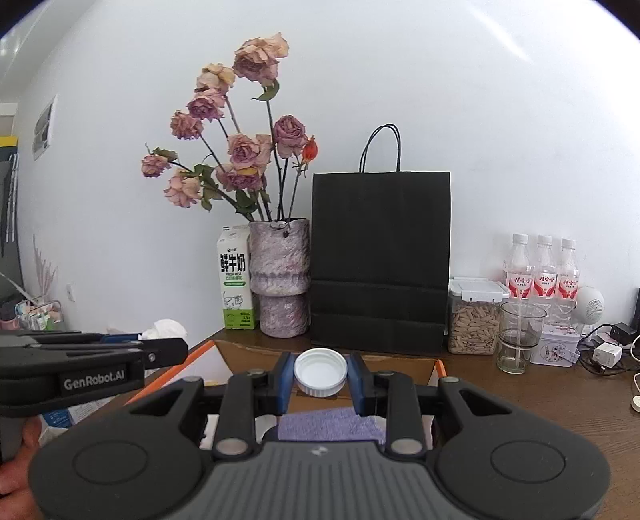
The box located at [255, 349] and the spot at pixel [352, 216] sit about 0.283 m from each other.
For the spot at pixel [458, 164] versus the white bottle cap located at [320, 370], the deeper object is the spot at pixel [458, 164].
From the purple cloth located at [327, 425] to the spot at pixel [458, 164] it is 0.534 m.
